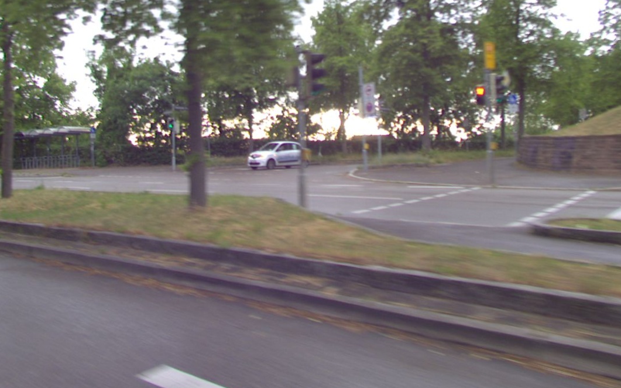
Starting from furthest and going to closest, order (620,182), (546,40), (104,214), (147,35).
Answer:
1. (546,40)
2. (620,182)
3. (104,214)
4. (147,35)

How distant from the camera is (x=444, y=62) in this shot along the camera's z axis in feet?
96.3

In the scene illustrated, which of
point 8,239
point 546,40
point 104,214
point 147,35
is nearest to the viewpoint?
point 8,239

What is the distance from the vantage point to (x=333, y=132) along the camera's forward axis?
54511 millimetres

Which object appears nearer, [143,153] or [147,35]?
[147,35]

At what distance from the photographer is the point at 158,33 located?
10.2 metres

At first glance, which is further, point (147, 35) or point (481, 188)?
point (481, 188)

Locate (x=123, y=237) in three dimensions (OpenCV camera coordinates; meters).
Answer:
(-2.63, 0.59, 8.09)

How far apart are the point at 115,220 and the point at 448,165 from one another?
67.9 feet

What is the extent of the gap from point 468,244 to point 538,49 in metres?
27.0

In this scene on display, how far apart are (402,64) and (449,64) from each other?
155 inches

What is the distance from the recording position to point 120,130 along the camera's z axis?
37616mm

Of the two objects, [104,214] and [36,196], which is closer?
[104,214]

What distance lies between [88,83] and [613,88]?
35112 mm

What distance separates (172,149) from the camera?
3981 cm

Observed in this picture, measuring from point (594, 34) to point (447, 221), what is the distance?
33.9 meters

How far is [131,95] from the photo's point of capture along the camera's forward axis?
126 ft

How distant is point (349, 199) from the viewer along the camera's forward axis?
15801 millimetres

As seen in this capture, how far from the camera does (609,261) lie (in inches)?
266

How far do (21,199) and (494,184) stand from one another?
1389 centimetres

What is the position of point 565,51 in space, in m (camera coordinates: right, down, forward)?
(13.64, -7.50, 31.88)

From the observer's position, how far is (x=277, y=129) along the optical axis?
155 feet

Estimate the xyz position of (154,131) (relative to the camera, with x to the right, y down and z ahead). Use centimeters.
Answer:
(-1077, -415, 3930)
